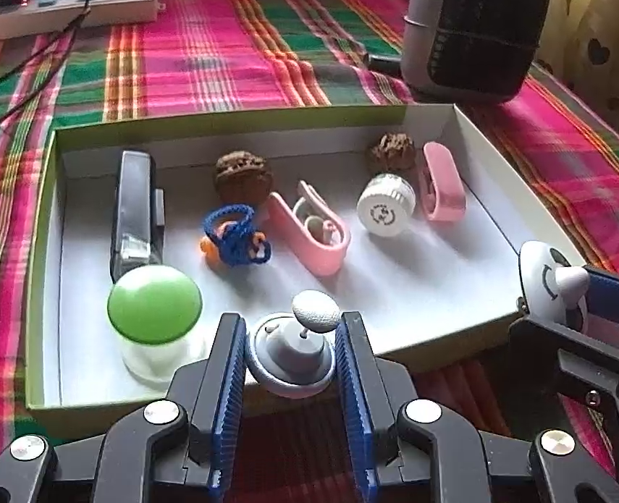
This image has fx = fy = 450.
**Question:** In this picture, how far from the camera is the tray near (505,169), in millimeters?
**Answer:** 236

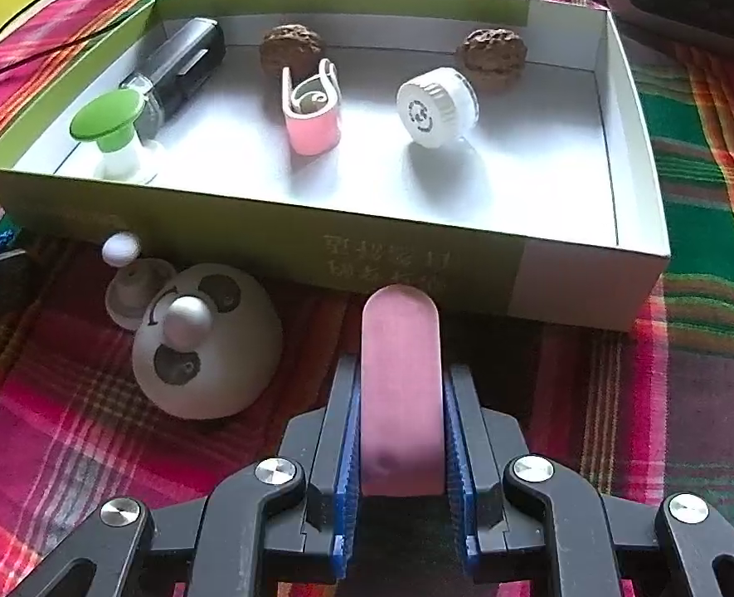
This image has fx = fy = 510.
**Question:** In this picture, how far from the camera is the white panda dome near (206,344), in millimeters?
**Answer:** 127

